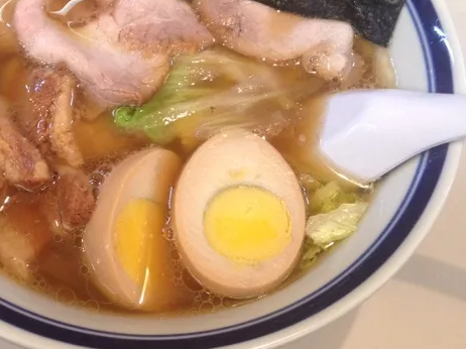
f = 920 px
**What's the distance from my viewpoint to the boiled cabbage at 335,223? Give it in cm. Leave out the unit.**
31.2

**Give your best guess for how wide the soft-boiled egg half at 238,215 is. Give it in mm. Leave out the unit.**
45

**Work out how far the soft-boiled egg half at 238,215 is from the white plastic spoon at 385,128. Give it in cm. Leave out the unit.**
5.8

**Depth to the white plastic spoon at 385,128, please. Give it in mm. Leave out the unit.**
311

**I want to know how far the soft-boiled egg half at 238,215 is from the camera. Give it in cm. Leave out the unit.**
30.6

